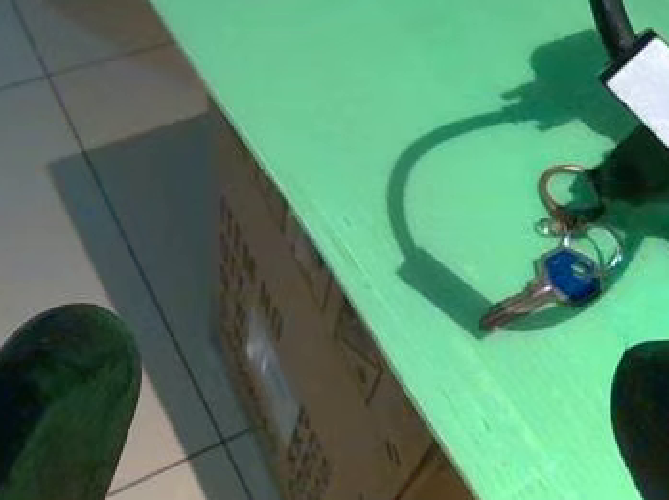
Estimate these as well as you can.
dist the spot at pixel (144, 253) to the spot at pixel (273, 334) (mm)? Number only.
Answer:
360
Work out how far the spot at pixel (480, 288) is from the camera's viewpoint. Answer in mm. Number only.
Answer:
256
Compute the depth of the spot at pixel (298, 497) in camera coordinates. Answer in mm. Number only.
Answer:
691
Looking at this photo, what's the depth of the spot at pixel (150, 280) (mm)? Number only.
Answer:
869
